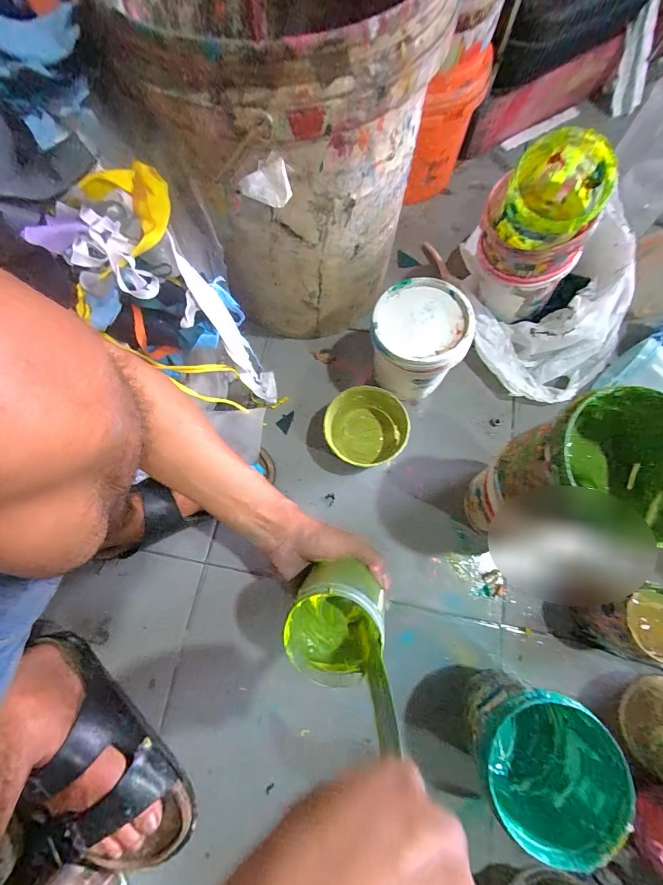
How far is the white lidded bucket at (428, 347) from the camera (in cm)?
52.3
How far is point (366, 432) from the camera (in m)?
0.494
